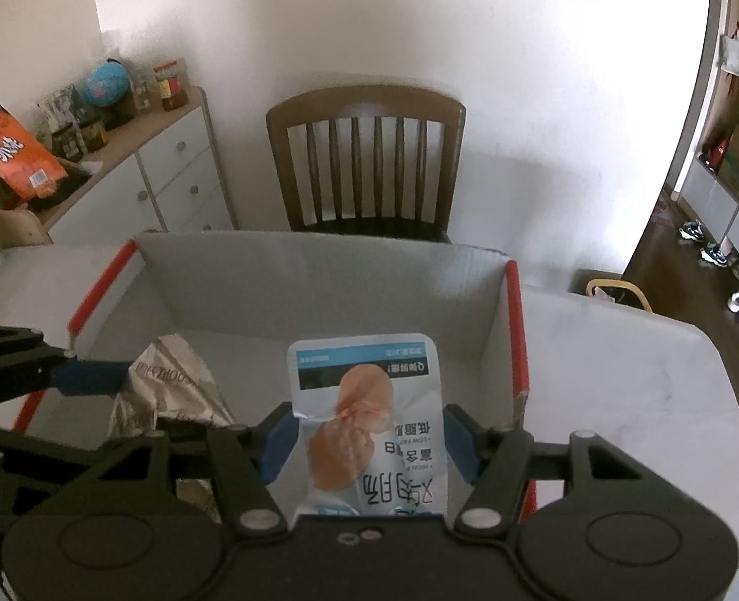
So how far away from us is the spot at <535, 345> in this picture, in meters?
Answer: 0.301 m
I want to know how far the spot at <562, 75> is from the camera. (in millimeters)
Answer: 677 mm
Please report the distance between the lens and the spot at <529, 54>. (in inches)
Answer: 26.2 in
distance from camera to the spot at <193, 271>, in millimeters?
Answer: 262 mm
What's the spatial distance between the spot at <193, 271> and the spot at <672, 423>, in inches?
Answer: 16.6 in
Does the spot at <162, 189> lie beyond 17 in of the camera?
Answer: yes
